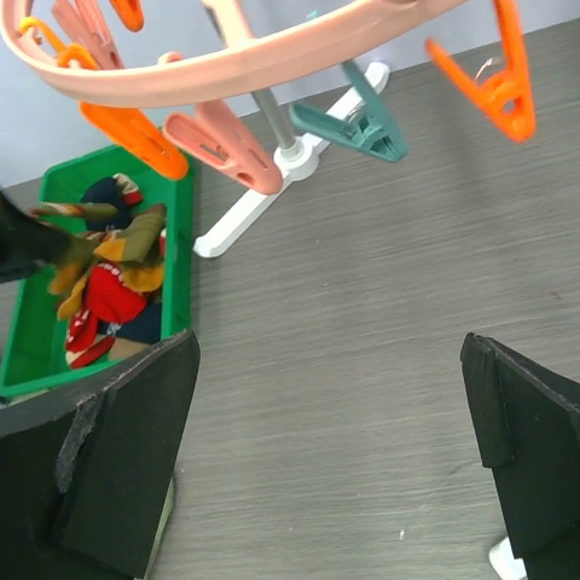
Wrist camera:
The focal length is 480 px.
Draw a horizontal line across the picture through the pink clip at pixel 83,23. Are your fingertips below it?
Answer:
yes
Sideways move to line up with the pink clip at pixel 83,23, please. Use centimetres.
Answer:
left: 14.8 cm
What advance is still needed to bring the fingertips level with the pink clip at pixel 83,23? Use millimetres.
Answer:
214 mm
